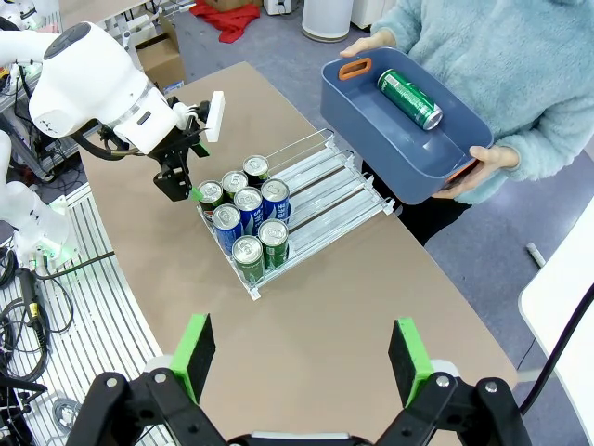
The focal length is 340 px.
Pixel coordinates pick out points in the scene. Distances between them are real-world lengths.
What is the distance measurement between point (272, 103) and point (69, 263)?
0.750 meters

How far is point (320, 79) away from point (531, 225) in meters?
1.768

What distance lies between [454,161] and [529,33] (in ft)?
0.990

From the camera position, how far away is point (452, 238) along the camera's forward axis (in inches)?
69.08

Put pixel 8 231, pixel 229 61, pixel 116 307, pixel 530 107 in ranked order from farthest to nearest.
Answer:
pixel 229 61 → pixel 8 231 → pixel 116 307 → pixel 530 107

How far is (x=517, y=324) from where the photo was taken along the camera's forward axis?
5.092 feet

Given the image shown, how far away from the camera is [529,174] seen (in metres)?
0.524

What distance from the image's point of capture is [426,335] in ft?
2.097

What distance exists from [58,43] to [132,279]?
0.520m

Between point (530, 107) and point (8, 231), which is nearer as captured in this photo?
point (530, 107)

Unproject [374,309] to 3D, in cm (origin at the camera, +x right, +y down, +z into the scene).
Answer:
(16.2, 16.1, 66.1)

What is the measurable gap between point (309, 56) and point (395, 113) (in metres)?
1.989

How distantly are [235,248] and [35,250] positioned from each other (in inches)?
26.08

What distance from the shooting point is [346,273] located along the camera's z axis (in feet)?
2.271

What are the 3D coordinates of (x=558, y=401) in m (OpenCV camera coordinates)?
(1.510, 0.980, 1.296)

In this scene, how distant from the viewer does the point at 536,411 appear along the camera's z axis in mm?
1287

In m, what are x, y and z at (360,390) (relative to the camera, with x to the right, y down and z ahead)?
(0.126, 0.310, 0.591)

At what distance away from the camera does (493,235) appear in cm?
177.1

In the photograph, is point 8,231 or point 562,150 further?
point 8,231

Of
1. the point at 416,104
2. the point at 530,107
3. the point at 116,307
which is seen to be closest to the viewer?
the point at 530,107

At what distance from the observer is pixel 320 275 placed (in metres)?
0.689

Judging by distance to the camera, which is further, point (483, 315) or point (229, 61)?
point (229, 61)

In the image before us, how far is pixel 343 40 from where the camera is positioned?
2429mm
